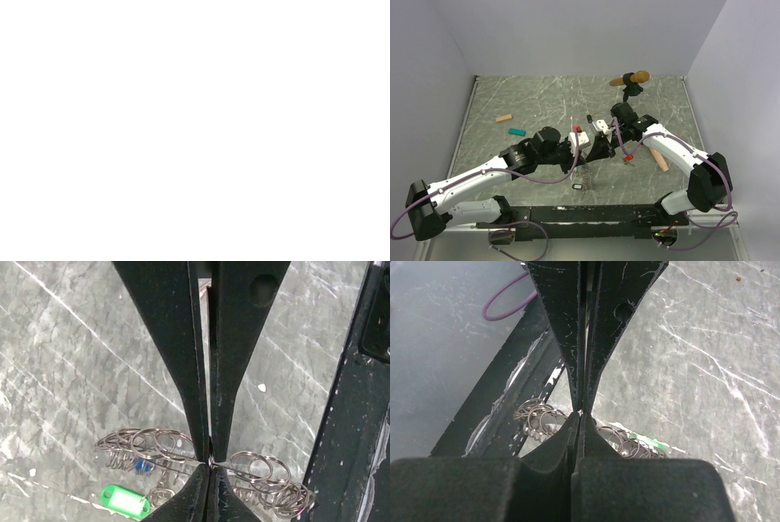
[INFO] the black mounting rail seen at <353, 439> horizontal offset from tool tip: Right: 14 centimetres
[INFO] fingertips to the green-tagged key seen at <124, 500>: 20 centimetres
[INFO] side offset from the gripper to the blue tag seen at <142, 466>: Left: 8 centimetres
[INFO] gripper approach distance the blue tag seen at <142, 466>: 10 centimetres
